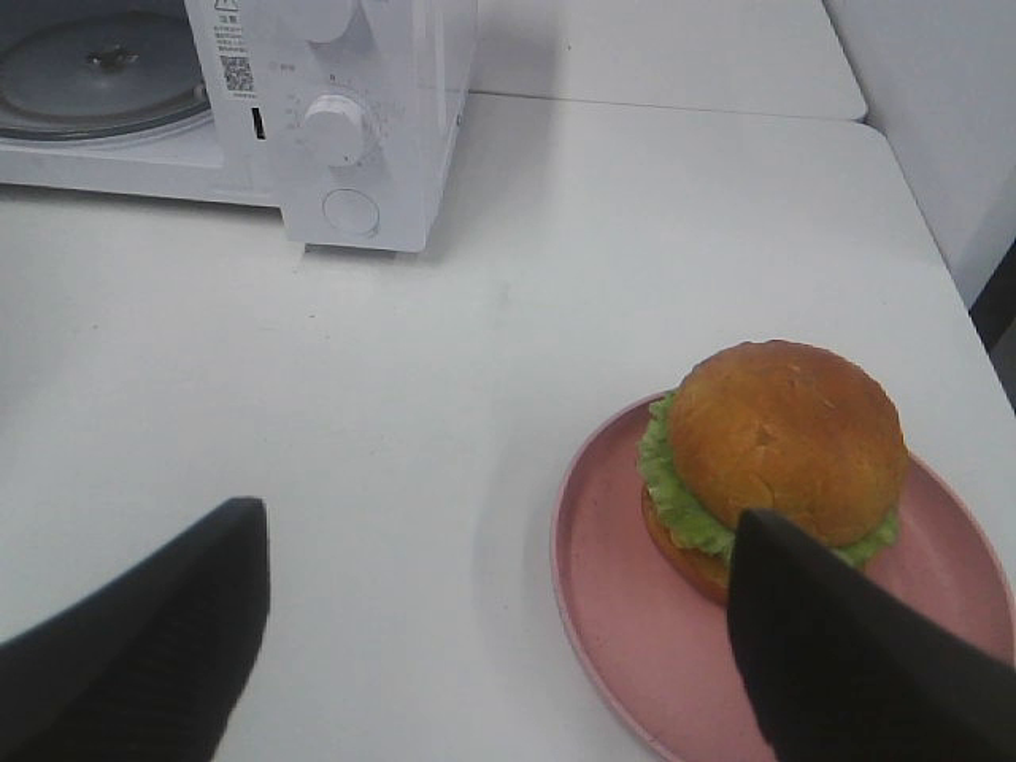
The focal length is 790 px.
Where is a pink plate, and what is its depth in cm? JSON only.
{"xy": [646, 635], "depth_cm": 35.4}
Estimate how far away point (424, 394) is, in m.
0.45
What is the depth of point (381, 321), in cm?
49.1
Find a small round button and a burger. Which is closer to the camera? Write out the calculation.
Small round button: pixel (351, 213), depth ≈ 49.5 cm
Burger: pixel (781, 427), depth ≈ 31.3 cm
Comparison: 31.3 < 49.5
Closer: burger
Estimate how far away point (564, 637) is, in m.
0.36
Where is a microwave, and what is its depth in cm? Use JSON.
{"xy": [315, 110], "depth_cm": 43.2}
